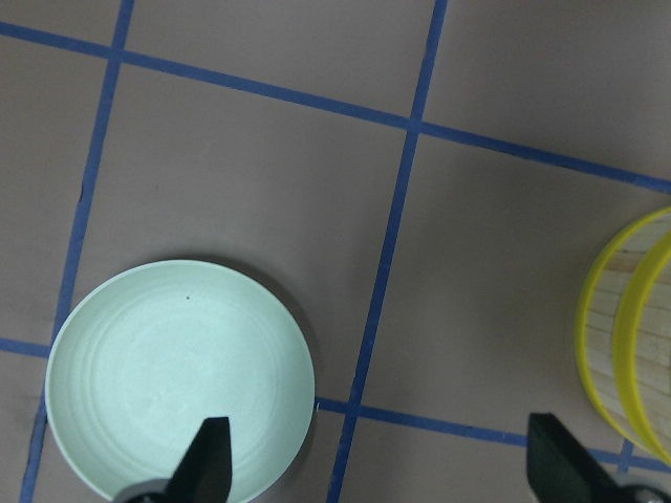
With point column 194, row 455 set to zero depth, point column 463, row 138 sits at 28.1 centimeters.
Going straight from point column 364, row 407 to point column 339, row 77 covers 27.4 centimeters.
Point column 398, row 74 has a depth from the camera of 39.9 centimeters.
